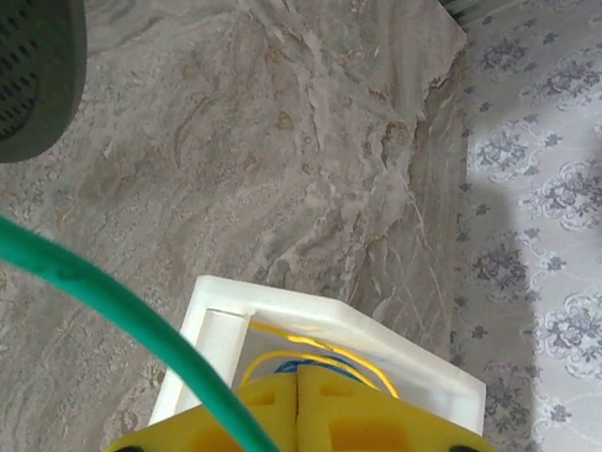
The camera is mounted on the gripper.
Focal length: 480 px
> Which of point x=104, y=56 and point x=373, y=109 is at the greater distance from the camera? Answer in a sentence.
Between point x=104, y=56 and point x=373, y=109, the greater distance from the camera belongs to point x=373, y=109.
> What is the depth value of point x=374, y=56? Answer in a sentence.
The range from the camera to point x=374, y=56 is 0.397 m.
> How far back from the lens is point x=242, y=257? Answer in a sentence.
Relative to the camera, point x=242, y=257 sits at a depth of 0.278 m.
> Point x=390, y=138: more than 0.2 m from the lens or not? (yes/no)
Yes
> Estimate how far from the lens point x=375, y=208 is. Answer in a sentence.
The depth of point x=375, y=208 is 0.372 m.
